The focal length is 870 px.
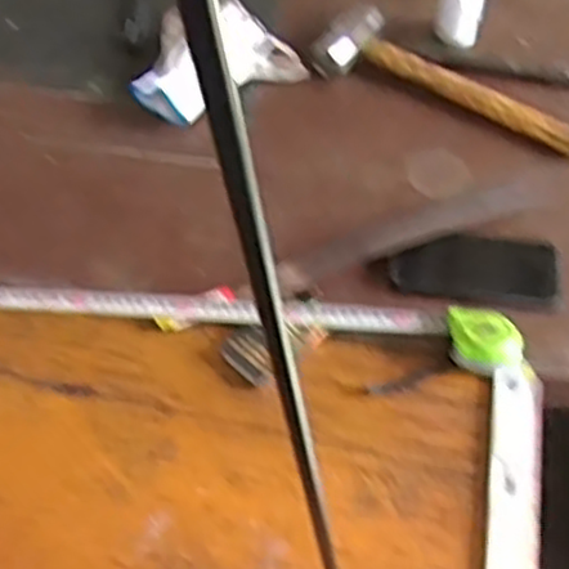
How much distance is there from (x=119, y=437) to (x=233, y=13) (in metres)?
0.528

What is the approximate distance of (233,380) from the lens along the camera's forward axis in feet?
2.548

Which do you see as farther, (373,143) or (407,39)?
(407,39)

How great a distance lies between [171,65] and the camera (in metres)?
0.968

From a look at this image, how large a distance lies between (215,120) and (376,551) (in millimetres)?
526

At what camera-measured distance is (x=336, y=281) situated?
83.9 cm

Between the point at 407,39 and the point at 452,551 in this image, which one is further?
the point at 407,39

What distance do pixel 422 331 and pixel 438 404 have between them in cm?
6.9

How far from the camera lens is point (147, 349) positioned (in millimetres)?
795

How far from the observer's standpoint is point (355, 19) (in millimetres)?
1010

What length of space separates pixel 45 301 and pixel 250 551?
0.298 m

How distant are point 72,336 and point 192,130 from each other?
0.940 feet

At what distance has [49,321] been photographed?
80.2 cm

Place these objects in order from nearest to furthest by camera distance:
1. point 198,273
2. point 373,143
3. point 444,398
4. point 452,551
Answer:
point 452,551
point 444,398
point 198,273
point 373,143

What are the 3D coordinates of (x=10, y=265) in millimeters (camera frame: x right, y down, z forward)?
(-273, -18, 852)

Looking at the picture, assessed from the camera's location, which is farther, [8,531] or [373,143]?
[373,143]

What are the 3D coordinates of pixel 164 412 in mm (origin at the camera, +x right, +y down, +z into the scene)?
(-106, 113, 765)

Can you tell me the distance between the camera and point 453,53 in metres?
1.046

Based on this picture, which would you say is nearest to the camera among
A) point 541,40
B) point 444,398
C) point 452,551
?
point 452,551

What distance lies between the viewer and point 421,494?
722 mm

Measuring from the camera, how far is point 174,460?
28.99 inches

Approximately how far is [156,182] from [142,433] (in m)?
0.293

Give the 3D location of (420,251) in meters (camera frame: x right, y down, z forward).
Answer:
(0.130, -0.032, 0.839)
